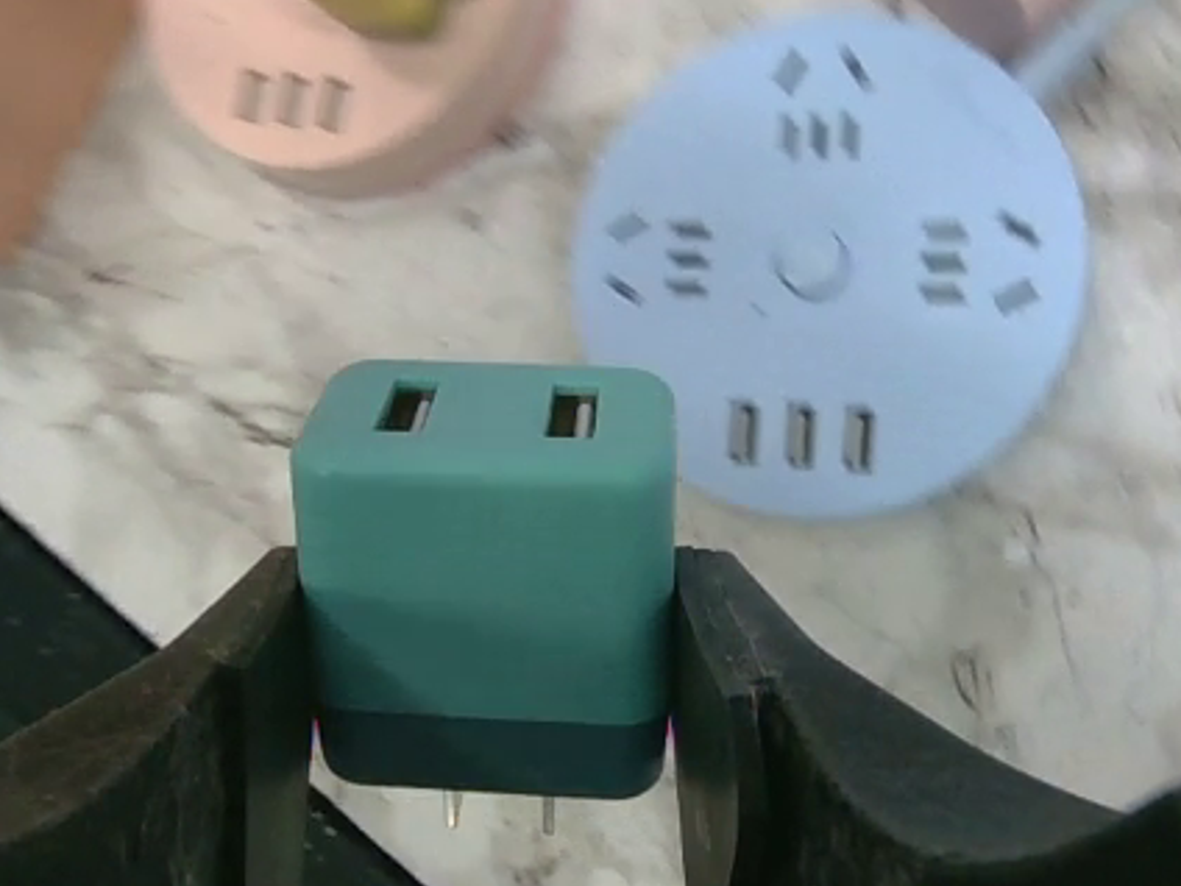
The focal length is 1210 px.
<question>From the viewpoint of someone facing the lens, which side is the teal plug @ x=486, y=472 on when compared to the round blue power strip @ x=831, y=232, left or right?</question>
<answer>right</answer>
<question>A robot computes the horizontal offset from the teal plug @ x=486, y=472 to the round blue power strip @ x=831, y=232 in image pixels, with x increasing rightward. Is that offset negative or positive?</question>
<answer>positive</answer>
